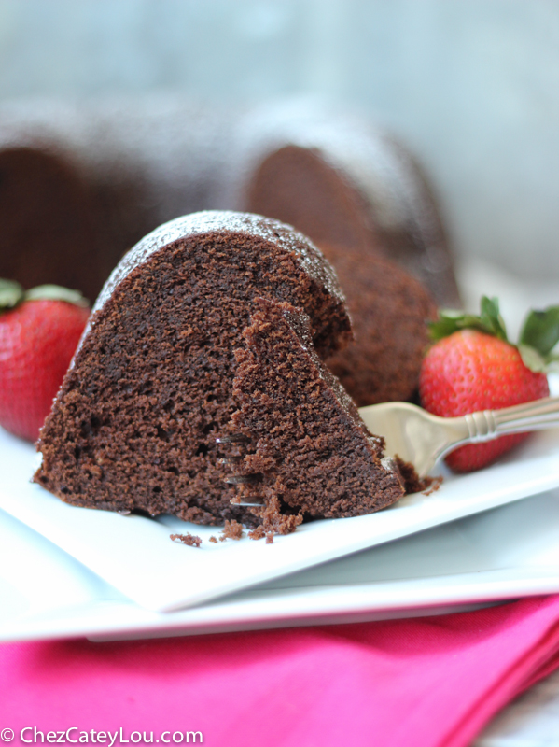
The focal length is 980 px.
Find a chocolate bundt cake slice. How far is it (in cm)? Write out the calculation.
Pixel: (186, 369)
Endpoints: (90, 506), (286, 226)
Apparent size = sqrt((286 - 90)**2 + (506 - 226)**2) = 342 px
True size ~ 9.2 cm
Depth = focal length * true size / apparent size = 980 * 9.2 / 342 = 26.4 cm
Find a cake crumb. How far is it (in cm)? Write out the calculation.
Pixel: (274, 520)
Endpoints: (251, 539), (301, 514)
Apparent size = sqrt((301 - 251)**2 + (539 - 514)**2) = 56 px
True size ~ 1.5 cm
Depth = focal length * true size / apparent size = 980 * 1.5 / 56 = 26.2 cm
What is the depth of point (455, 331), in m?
0.315
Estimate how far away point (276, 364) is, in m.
0.255
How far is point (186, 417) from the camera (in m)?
0.265
